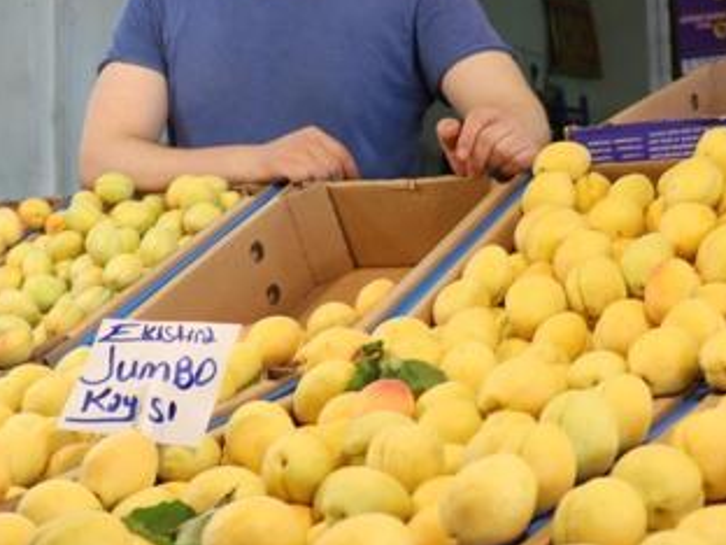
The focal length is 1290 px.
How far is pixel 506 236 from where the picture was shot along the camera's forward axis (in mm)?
1848

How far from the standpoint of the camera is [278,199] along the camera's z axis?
7.10 feet

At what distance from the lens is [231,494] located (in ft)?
3.80

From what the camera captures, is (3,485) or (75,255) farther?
(75,255)

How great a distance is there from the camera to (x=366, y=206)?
2.21 m

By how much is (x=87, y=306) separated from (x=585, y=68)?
10000 mm

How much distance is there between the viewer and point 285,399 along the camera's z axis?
4.79 feet

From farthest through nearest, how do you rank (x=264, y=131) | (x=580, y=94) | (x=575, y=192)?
(x=580, y=94) > (x=264, y=131) > (x=575, y=192)

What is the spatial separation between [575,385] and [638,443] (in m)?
0.14

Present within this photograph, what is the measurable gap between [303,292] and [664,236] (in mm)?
781

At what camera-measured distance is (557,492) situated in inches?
40.2

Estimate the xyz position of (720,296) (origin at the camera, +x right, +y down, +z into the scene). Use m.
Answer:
(0.40, 0.03, 1.42)

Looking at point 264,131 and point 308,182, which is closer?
point 308,182

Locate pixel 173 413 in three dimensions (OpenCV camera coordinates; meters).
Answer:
(-0.19, 0.14, 1.28)

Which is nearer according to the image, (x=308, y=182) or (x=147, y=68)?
(x=308, y=182)

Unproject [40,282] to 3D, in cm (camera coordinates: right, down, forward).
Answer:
(-54, 2, 218)

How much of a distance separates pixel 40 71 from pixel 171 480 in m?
5.68

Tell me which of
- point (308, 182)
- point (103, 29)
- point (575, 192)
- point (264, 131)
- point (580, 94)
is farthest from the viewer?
point (580, 94)

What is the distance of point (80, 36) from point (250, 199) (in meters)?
4.76

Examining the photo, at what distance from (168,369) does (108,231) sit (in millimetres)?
1001

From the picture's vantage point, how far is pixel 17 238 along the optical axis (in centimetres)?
252

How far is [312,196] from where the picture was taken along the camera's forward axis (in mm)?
2204

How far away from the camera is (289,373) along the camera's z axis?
1548 millimetres
